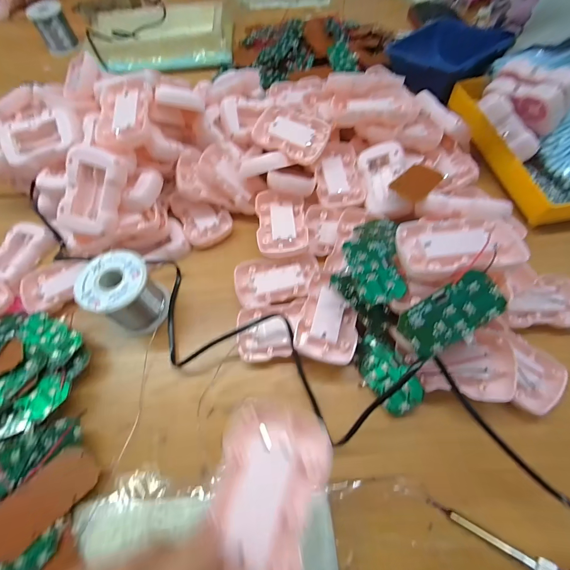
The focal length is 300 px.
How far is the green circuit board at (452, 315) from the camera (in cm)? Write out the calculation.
Endpoints: (406, 341), (497, 285)
Physical span ≈ 7.8 cm
Apparent span = √((497 − 406)² + (341 − 285)²) = 107 px
Depth = focal length × physical span / apparent span = 300 × 7.8 / 107 = 21.9 cm
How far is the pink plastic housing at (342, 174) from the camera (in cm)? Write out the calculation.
Endpoints: (339, 142), (339, 207)
Physical span ≈ 7.9 cm
Apparent span = 207 − 142 = 65 px
Depth = focal length × physical span / apparent span = 300 × 7.9 / 65 = 36.5 cm
